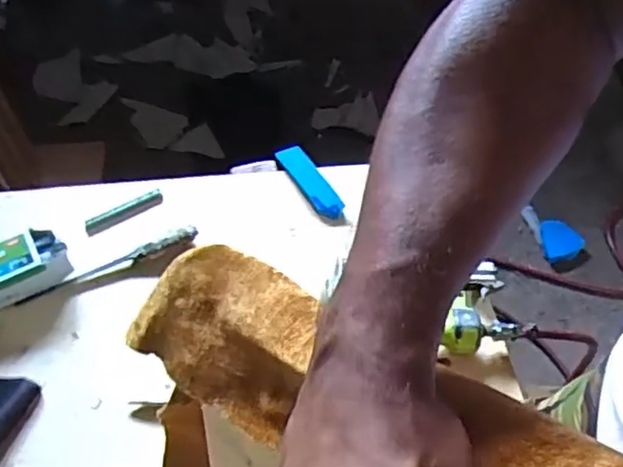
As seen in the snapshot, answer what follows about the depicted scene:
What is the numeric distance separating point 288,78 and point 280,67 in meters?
0.039

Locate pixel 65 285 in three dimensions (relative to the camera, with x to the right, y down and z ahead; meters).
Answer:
(-0.306, 0.065, 0.801)

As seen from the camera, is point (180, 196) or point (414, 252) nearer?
point (414, 252)

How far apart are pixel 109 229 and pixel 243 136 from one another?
83.6 centimetres

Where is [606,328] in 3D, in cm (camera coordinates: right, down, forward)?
(64.2, 20.7, 132.2)

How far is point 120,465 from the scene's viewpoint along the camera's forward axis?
2.243 feet

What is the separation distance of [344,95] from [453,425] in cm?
160.2

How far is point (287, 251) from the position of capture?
0.849m

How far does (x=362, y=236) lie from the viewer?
0.274 metres

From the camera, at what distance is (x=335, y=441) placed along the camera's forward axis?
0.768 ft

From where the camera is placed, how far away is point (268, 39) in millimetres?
1766

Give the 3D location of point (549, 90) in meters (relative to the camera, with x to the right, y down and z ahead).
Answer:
(0.106, -0.064, 0.272)

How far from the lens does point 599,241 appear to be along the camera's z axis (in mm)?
1413

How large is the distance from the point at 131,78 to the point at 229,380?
146.7cm

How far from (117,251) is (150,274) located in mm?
72

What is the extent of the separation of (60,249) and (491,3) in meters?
0.667

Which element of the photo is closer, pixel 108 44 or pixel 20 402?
pixel 20 402

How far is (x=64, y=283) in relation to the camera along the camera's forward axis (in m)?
0.802

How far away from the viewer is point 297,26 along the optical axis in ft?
5.772

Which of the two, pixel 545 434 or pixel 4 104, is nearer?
pixel 545 434

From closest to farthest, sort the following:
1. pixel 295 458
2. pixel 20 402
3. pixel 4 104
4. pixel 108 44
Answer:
pixel 295 458
pixel 20 402
pixel 4 104
pixel 108 44

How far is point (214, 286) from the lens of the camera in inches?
14.81

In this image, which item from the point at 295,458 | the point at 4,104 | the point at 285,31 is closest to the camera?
the point at 295,458
